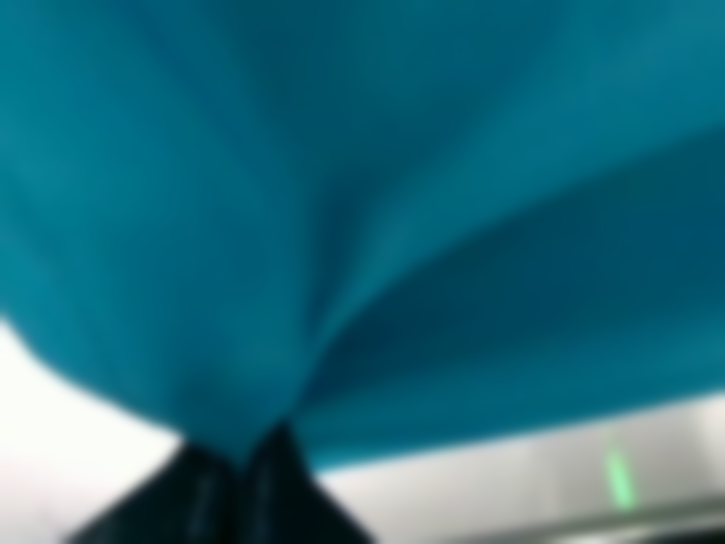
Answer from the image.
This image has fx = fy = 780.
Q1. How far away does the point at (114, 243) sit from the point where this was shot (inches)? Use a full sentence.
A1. The z-distance from the camera to the point at (114, 243) is 5.1 inches.

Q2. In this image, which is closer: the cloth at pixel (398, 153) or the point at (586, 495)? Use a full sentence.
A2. Between the cloth at pixel (398, 153) and the point at (586, 495), the one that comes first in depth is the cloth at pixel (398, 153).

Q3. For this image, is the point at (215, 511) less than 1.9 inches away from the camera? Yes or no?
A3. no

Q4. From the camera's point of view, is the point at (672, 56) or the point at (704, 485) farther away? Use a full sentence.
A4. When the point at (704, 485) and the point at (672, 56) are compared by camera distance, the farther is the point at (704, 485).

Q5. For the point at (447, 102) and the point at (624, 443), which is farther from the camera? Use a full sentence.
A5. Of the point at (447, 102) and the point at (624, 443), the one sitting further away is the point at (624, 443).

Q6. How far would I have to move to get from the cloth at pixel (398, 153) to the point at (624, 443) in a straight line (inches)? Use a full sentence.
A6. As the crow flies, the cloth at pixel (398, 153) to the point at (624, 443) is 5.4 inches.

